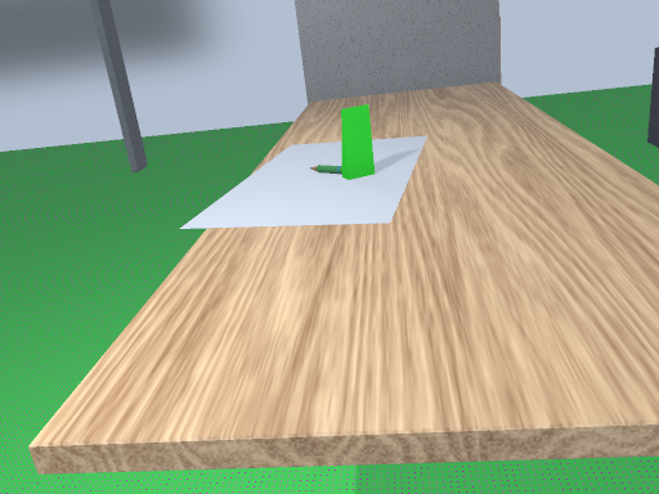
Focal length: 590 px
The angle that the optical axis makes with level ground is 21 degrees.
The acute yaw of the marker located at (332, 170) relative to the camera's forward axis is 51 degrees.
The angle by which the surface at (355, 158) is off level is 90 degrees.
